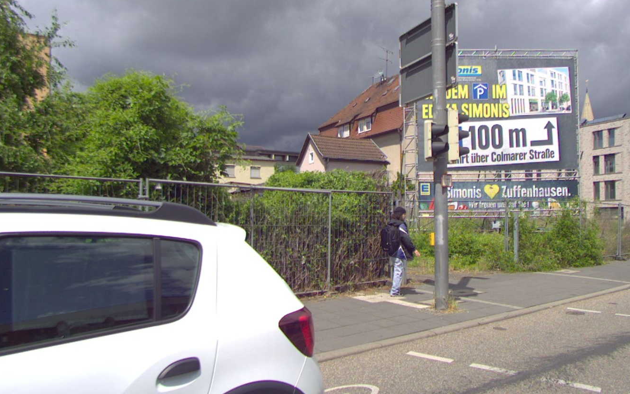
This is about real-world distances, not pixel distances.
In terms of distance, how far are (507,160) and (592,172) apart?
55.7 meters

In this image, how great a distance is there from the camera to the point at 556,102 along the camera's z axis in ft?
57.6

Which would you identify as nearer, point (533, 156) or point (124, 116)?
point (124, 116)

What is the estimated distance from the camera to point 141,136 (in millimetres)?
7494

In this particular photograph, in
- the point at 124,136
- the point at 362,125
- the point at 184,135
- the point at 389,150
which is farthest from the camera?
the point at 362,125

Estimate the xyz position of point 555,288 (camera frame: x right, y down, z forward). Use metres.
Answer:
(5.07, 1.85, 9.85)

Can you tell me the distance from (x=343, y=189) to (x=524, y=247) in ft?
23.4

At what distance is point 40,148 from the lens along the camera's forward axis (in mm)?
7875

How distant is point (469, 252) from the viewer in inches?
576

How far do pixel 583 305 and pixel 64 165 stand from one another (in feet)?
29.9

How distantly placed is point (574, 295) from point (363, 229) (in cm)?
419

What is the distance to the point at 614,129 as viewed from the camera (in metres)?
62.1

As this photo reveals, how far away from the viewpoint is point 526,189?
1725cm

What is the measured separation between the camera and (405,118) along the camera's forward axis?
1768 cm

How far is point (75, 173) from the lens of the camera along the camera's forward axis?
751 cm

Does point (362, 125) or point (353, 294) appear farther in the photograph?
point (362, 125)

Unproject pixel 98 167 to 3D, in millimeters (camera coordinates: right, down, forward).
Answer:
(-3366, -437, 7429)

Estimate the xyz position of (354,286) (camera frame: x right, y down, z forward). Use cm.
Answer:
(81, 175, 952)

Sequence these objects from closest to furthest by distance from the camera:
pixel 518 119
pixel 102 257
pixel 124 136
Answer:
pixel 102 257, pixel 124 136, pixel 518 119

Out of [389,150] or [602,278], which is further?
[389,150]

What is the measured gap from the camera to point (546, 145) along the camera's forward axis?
56.8 ft

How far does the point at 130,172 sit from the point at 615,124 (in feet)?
225

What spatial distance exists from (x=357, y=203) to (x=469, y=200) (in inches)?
349
